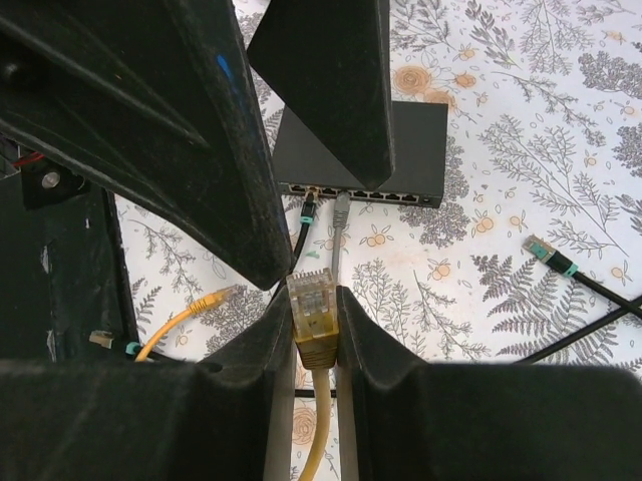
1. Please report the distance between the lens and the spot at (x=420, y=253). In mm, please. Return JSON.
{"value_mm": 345}
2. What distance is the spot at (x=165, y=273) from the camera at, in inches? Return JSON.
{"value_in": 14.4}
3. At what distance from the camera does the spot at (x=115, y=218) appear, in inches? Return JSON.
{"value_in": 15.7}
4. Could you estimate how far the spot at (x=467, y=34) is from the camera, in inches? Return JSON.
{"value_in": 17.0}
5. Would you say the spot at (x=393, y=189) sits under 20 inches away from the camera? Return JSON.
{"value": true}
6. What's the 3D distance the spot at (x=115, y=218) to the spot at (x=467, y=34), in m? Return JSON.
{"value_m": 0.427}
